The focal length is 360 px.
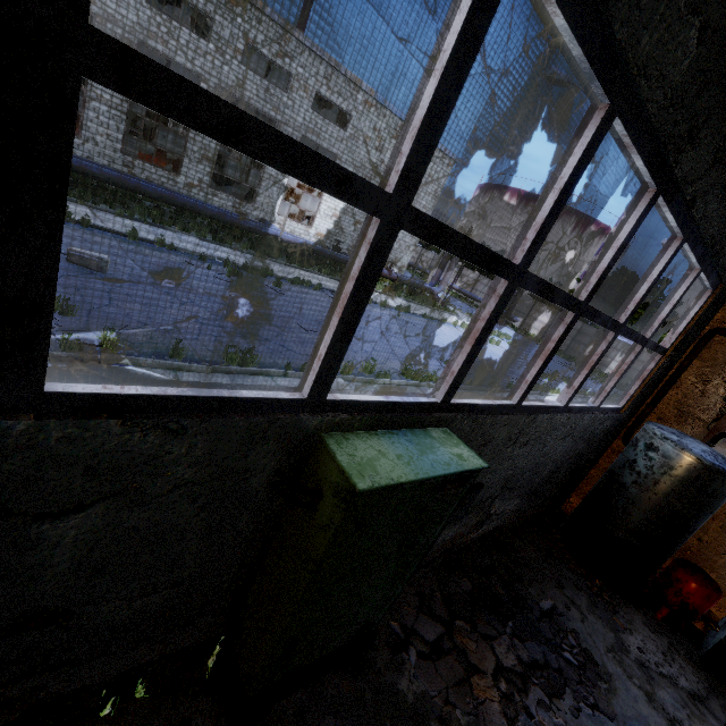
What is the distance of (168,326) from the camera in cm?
830

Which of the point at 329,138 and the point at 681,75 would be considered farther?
the point at 329,138

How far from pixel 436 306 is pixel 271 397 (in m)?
28.4

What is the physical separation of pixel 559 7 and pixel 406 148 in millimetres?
985

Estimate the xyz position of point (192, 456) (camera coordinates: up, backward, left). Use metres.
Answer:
(-0.48, -1.86, 0.87)

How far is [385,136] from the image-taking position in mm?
26062

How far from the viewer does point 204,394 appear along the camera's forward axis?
177 cm

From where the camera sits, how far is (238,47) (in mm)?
19250

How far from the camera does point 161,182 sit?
2047 centimetres

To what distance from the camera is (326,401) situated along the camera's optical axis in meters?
2.24

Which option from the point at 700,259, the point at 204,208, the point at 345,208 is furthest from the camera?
the point at 345,208

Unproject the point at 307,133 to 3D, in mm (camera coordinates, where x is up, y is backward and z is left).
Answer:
(14693, -23219, 3519)

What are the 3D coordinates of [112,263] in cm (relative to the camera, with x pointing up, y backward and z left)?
(279, -1021, 704)

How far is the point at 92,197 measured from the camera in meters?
15.6

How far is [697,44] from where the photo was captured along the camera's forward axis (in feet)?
7.60

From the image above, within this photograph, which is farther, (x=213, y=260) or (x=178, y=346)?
(x=213, y=260)

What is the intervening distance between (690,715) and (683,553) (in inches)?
105

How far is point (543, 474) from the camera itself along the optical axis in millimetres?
5801

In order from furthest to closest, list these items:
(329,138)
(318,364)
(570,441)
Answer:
(329,138)
(570,441)
(318,364)

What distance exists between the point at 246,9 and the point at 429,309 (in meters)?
20.0

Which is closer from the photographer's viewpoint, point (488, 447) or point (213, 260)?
point (488, 447)

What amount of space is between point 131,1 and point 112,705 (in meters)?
24.9

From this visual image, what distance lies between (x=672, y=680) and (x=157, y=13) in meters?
27.8
